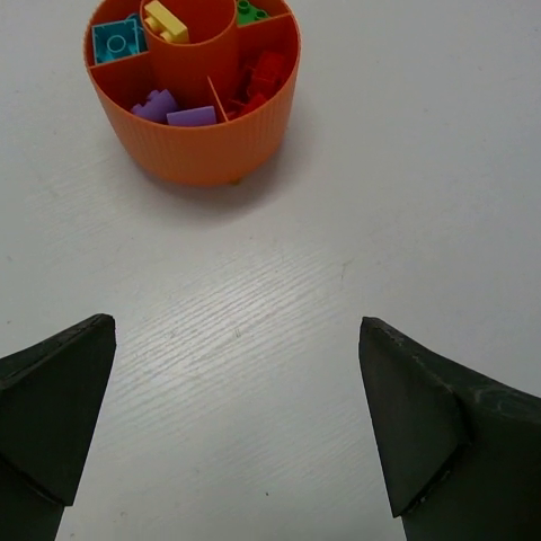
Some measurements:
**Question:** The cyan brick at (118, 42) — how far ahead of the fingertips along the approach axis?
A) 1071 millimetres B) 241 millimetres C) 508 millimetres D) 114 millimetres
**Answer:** B

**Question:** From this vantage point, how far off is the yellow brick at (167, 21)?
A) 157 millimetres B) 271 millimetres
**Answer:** B

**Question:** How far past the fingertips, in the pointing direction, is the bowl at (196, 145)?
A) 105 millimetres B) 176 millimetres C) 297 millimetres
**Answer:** B

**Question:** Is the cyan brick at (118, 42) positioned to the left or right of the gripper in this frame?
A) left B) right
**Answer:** A

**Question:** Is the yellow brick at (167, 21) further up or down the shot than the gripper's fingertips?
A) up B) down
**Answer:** A

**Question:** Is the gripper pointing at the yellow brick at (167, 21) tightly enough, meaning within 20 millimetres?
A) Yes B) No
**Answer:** B

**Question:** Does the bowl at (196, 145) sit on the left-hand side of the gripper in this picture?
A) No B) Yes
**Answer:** B

